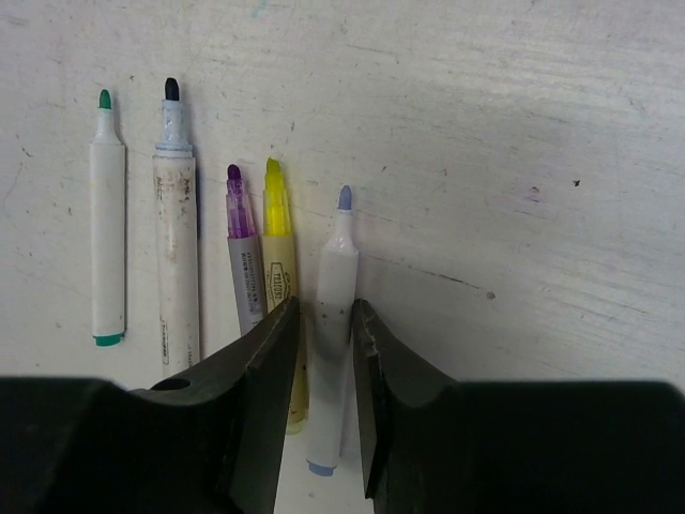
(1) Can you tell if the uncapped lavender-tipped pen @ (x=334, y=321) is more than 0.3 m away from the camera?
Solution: No
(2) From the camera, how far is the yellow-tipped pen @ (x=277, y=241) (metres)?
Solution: 0.144 m
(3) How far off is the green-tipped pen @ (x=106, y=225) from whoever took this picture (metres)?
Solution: 0.173 m
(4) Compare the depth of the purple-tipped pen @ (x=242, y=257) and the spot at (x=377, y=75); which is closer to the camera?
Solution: The spot at (x=377, y=75)
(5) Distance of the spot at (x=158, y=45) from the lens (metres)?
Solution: 0.151 m
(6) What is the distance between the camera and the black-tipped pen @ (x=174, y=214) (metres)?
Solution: 0.154 m
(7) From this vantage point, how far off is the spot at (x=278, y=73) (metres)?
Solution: 0.138 m
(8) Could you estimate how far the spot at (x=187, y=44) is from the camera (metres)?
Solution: 0.147 m
